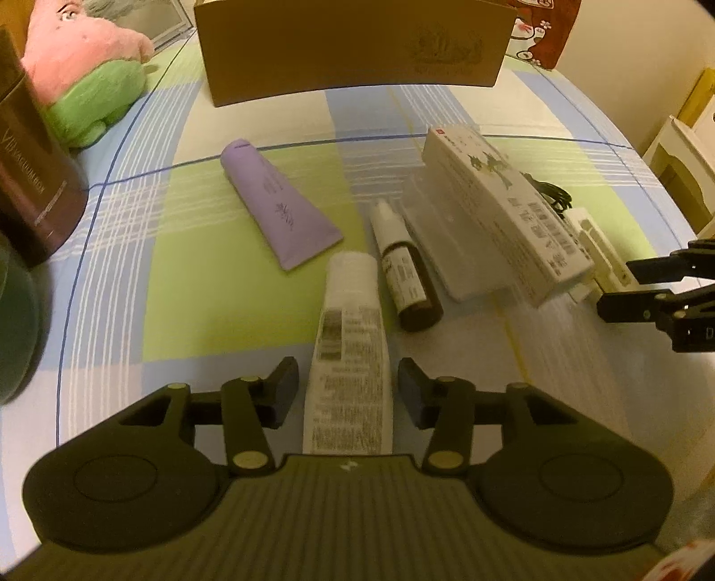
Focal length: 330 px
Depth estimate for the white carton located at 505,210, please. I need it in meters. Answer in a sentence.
The z-distance from the camera to the white carton located at 505,210 is 0.159 meters.

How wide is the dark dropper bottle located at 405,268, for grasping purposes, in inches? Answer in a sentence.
In reality, the dark dropper bottle located at 405,268 is 0.9 inches wide.

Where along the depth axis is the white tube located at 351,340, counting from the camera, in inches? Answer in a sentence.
Measured from the camera, the white tube located at 351,340 is 6.0 inches away.

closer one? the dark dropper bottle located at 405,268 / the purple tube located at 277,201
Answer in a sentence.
Between the dark dropper bottle located at 405,268 and the purple tube located at 277,201, the one closer to the camera is the dark dropper bottle.

